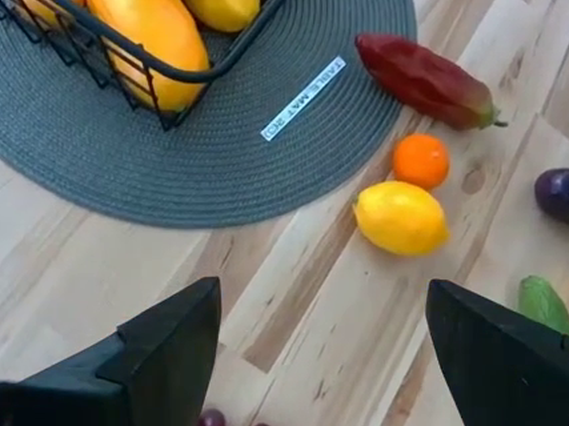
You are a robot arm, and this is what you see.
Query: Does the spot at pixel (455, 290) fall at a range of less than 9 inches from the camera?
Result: yes
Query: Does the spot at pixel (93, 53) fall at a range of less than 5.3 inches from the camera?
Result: no
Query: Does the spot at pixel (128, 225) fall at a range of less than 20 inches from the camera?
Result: yes
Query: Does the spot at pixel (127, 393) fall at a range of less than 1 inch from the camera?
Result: no
